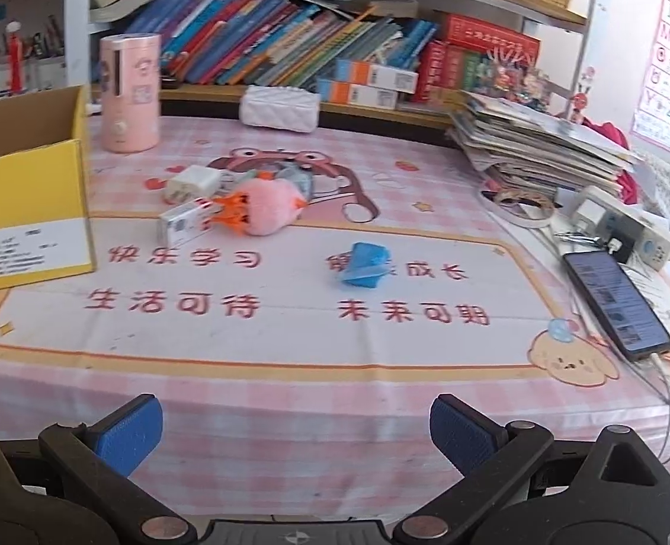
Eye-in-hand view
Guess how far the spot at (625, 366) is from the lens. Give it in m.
Roughly 0.350 meters from the viewpoint.

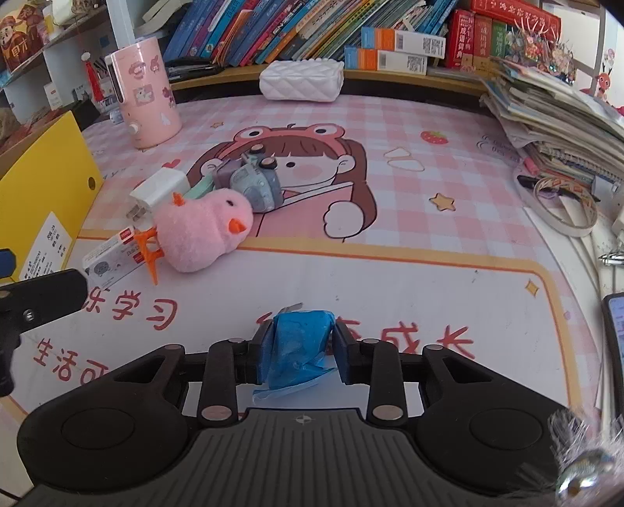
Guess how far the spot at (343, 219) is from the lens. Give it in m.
Roughly 0.234 meters from the viewpoint.

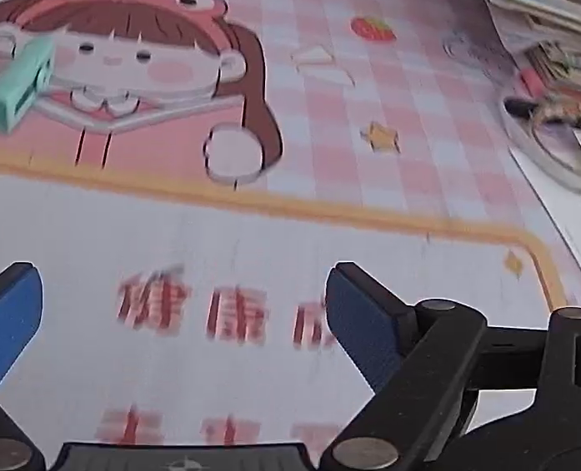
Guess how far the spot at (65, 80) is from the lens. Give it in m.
Roughly 0.338 meters from the viewpoint.

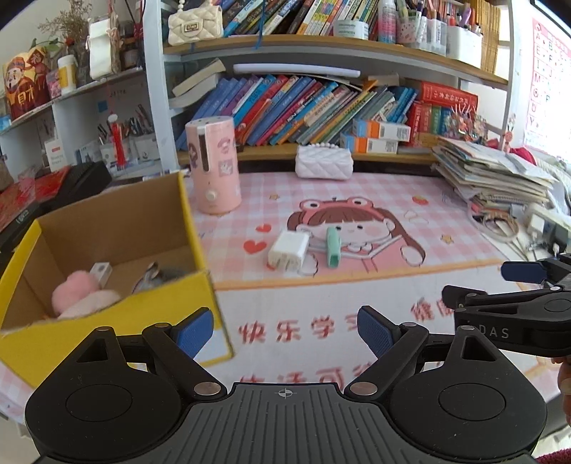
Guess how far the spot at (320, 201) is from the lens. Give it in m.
Roughly 0.494 meters from the viewpoint.

